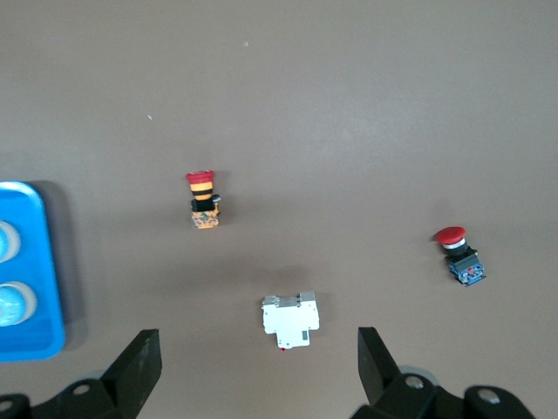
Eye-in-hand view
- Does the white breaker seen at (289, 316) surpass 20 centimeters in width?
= no
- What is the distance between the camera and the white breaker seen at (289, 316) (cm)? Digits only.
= 47.1
